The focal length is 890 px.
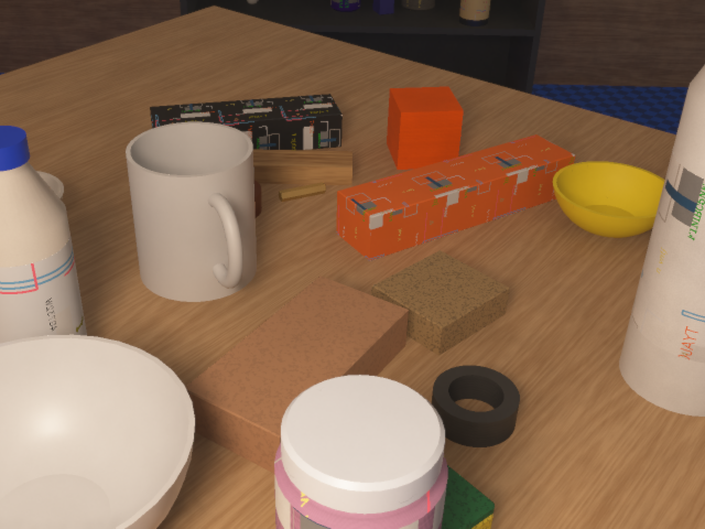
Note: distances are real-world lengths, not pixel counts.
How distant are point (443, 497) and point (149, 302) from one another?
1.123ft

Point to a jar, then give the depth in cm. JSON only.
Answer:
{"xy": [360, 457], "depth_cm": 30.9}

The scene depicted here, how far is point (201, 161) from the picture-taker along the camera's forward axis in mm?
649

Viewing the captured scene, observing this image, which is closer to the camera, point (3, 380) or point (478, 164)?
point (3, 380)

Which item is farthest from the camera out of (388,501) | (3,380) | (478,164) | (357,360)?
(478,164)

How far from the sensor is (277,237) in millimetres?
692

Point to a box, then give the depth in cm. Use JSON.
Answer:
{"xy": [292, 364], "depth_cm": 51.6}

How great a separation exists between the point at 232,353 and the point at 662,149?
511 mm

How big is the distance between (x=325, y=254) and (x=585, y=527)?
0.291 metres

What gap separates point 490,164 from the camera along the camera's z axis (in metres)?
0.722

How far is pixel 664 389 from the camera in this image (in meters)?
0.536

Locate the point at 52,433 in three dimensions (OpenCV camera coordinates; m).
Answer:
(-0.166, 0.093, 0.484)

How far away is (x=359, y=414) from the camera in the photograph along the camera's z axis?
12.87 inches

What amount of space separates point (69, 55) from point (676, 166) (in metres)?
0.751

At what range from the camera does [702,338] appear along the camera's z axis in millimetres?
508

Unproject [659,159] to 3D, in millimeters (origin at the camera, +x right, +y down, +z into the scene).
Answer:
(282, -97, 828)

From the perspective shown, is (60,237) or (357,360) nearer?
(60,237)

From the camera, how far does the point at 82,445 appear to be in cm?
48.3

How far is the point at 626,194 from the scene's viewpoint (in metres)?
0.742
